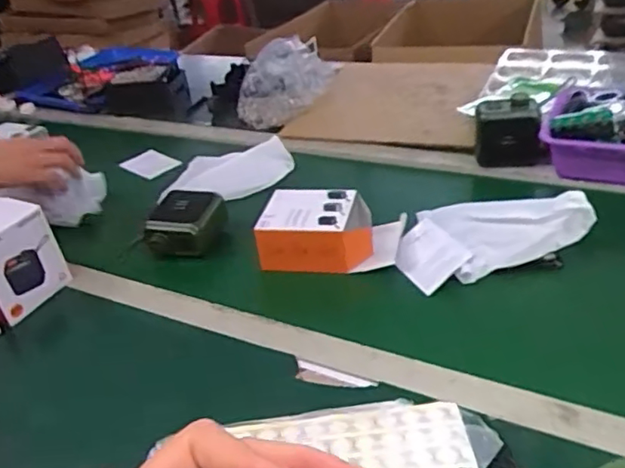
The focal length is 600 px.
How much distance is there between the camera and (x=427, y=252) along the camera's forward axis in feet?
2.353

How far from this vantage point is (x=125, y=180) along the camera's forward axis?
1.055 metres

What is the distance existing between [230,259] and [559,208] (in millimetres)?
417

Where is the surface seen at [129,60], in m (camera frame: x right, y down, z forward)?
(-0.454, -0.429, 1.479)

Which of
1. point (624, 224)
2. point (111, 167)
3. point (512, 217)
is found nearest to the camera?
point (512, 217)

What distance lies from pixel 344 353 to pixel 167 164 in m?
0.599

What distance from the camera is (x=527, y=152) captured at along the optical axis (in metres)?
0.876

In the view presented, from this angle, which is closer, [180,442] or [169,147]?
[180,442]

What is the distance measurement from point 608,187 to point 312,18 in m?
1.690

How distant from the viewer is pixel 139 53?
4.936ft

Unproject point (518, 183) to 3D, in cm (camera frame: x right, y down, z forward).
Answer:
(30.2, -7.3, 87.2)

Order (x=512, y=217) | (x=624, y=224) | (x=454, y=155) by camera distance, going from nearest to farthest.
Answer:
(x=512, y=217)
(x=624, y=224)
(x=454, y=155)

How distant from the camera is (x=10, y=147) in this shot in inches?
32.56

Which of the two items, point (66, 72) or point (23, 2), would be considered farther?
point (23, 2)

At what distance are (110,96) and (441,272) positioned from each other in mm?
902

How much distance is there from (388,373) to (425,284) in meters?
0.147

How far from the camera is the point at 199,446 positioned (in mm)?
195

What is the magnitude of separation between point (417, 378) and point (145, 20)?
1883 mm

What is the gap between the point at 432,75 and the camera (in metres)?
1.240

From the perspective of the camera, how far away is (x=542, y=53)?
4.156ft

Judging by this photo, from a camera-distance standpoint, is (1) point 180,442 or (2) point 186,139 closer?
(1) point 180,442

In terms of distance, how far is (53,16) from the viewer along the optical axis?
205.0 cm

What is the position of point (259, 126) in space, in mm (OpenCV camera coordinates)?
(-102, -206, 1140)
